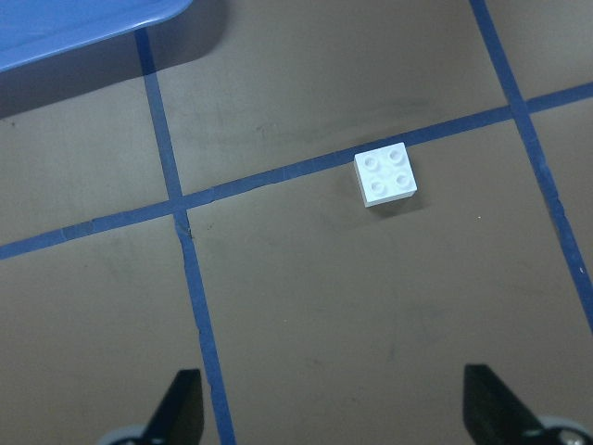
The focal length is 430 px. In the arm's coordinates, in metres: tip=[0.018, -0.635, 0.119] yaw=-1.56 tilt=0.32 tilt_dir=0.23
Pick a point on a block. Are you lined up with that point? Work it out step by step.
Block: pixel (384, 169)
Where the gripper would land: (332, 349)
Gap right in the picture ≈ 0.036 m
Gap up in the picture ≈ 0.110 m
Picture right, in the arm's axes = (cos(yaw), sin(yaw)) = (cos(-1.56), sin(-1.56)) = (0.011, -1.000)
Picture up, in the arm's axes = (-sin(yaw), cos(yaw)) = (1.000, 0.011)
Move = gap right × picture right + gap up × picture up = 0.036 × (0.011, -1.000) + 0.110 × (1.000, 0.011) = (0.110, -0.035) m
Goal = tip + move = (0.018, -0.635) + (0.110, -0.035) = (0.128, -0.670) m
Distance to move = √(0.110² + (-0.035)²) = 0.115 m
Lined up (within 0.02 m)? 0.115 ≥ 0.02, so no
